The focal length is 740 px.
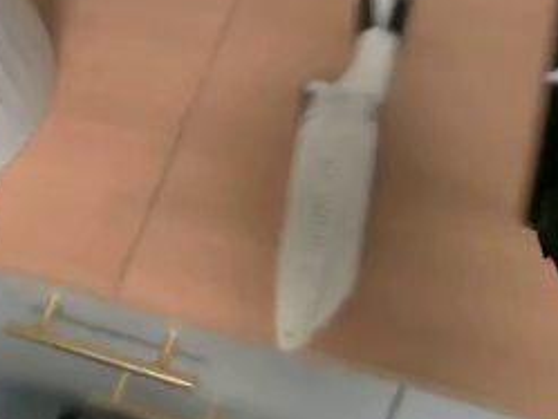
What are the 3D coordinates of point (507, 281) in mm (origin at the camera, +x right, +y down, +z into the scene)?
(111, 35, 369)

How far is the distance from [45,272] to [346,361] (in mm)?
163

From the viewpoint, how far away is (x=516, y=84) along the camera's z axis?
415mm

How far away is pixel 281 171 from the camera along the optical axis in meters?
0.398

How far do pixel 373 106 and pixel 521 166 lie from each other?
0.272 ft

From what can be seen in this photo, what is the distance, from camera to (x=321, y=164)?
0.387 m

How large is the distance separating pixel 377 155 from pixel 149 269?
0.448ft

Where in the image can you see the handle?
(379, 3)

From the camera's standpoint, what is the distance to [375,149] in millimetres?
396

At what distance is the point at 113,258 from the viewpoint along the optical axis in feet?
1.251

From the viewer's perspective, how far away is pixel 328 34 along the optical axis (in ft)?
1.429

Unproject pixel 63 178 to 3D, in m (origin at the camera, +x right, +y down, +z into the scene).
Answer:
(-0.122, -0.018, 0.403)

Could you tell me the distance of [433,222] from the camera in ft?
1.255

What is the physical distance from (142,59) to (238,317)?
0.564 ft

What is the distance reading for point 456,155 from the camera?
0.398m
